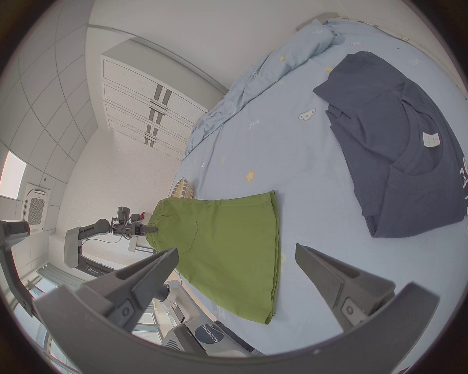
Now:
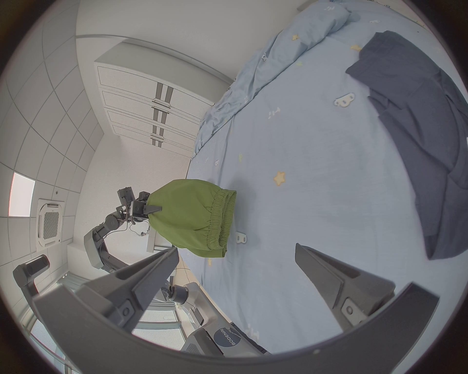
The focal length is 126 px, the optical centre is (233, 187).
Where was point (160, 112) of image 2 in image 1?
[156, 112]
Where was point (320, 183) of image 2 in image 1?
[278, 179]
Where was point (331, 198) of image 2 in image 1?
[285, 190]
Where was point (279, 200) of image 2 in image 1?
[248, 193]
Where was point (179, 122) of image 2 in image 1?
[173, 125]
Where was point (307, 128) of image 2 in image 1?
[275, 137]
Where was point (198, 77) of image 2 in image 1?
[196, 84]
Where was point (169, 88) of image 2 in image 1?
[168, 90]
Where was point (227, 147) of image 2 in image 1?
[214, 151]
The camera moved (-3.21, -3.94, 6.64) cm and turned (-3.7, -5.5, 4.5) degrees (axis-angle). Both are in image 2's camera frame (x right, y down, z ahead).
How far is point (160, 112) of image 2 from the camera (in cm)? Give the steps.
Same point in image 1: (156, 112)
Lens distortion: too large to triangulate
Estimated depth ≈ 133.6 cm
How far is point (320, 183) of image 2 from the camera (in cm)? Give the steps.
Same point in image 1: (278, 179)
Lens distortion: too large to triangulate
Estimated depth ≈ 20.7 cm
